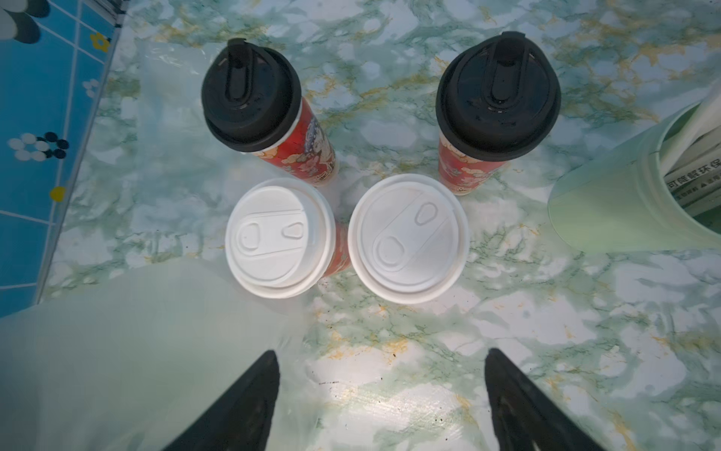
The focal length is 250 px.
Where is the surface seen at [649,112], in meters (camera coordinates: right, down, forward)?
(0.371, -0.137, 0.339)

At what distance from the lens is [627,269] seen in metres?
0.314

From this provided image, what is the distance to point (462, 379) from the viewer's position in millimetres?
316

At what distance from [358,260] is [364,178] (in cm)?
20.6

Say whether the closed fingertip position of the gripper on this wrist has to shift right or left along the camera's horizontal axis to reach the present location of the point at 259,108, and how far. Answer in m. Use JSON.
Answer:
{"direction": "left", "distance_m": 0.095}

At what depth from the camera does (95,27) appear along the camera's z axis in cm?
47.3

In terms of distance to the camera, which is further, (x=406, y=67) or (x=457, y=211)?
(x=406, y=67)

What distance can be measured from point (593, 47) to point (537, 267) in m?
0.310

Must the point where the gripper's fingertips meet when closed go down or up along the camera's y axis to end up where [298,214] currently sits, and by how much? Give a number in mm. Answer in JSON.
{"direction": "up", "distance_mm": 55}

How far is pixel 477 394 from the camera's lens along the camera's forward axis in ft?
1.020

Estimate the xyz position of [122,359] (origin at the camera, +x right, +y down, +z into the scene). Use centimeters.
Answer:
(-37.2, 19.0, 37.1)

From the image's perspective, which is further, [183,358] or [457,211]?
[183,358]

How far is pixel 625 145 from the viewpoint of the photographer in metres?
0.234

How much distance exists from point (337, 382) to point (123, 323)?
338 millimetres

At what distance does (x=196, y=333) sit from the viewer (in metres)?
0.365

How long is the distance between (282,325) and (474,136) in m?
0.325

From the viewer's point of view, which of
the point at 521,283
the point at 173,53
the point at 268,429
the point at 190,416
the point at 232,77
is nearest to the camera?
the point at 268,429

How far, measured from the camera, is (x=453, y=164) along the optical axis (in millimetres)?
242

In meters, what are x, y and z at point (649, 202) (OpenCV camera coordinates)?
(0.218, -0.014, 0.200)

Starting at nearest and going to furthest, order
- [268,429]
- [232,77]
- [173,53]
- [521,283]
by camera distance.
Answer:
1. [268,429]
2. [232,77]
3. [521,283]
4. [173,53]

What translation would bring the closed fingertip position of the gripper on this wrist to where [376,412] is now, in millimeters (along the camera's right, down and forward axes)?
(1, 178, 226)

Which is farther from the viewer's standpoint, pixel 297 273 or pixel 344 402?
pixel 344 402

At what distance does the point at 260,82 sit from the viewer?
0.682ft

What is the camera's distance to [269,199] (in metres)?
0.192

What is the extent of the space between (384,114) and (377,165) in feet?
0.250

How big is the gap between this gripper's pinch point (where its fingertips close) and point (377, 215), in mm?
100

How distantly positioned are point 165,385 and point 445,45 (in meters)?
0.623
